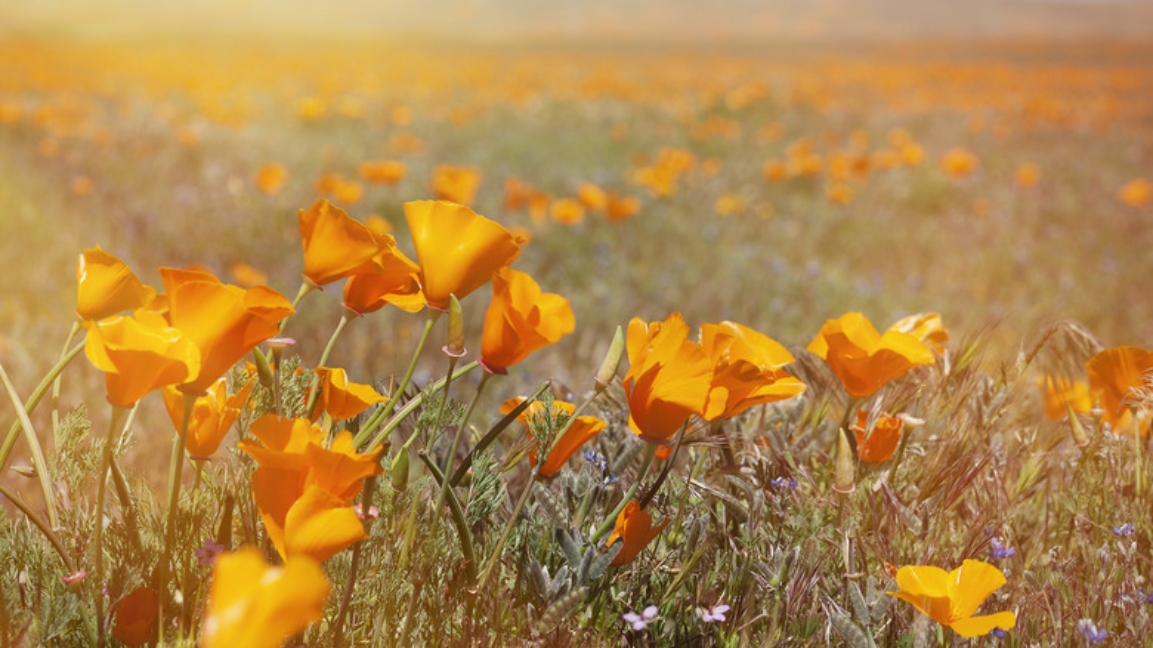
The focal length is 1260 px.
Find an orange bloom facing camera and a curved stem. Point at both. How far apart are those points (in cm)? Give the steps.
Orange bloom facing camera: pixel (664, 378), depth: about 42.1 cm
Curved stem: pixel (626, 497), depth: about 44.1 cm
Difference across the image: about 4.4 cm
Depth difference = 44.1 - 42.1 = 2.0 cm
Distance = sqrt(difference across the image^2 + depth difference^2) = sqrt(4.4^2 + 2.0^2) = 4.8 cm
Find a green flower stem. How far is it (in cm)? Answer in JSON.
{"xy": [173, 503], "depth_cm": 40.5}
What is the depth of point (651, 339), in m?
0.435
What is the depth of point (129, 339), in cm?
36.8
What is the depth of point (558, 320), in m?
0.427
